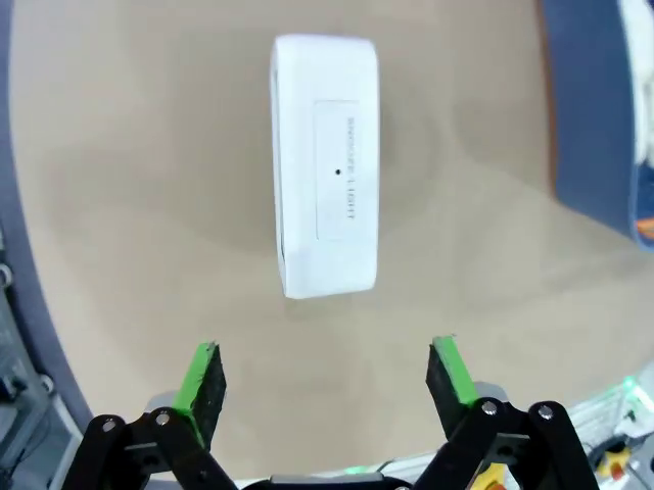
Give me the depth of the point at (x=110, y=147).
8.3 in
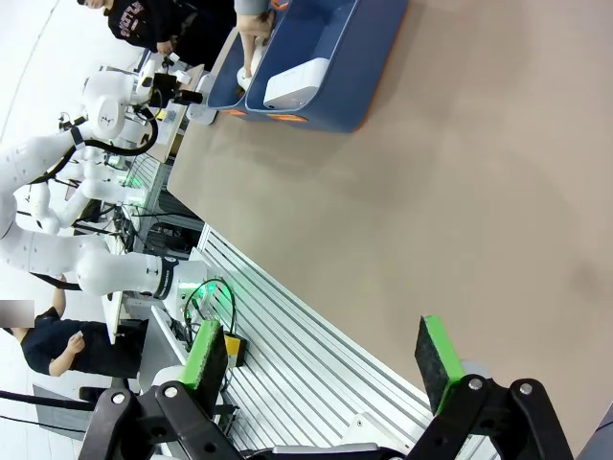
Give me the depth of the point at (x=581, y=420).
7.6 in
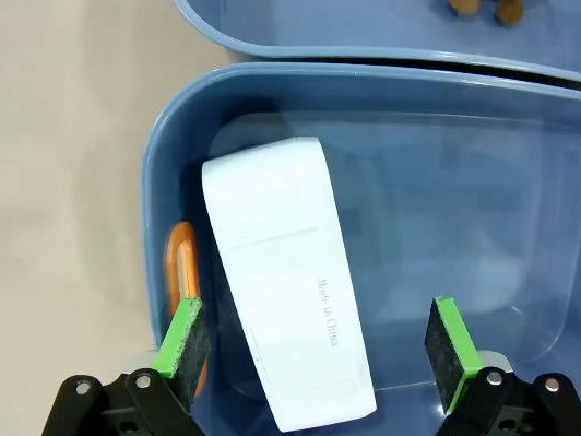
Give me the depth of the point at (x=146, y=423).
3.1 in
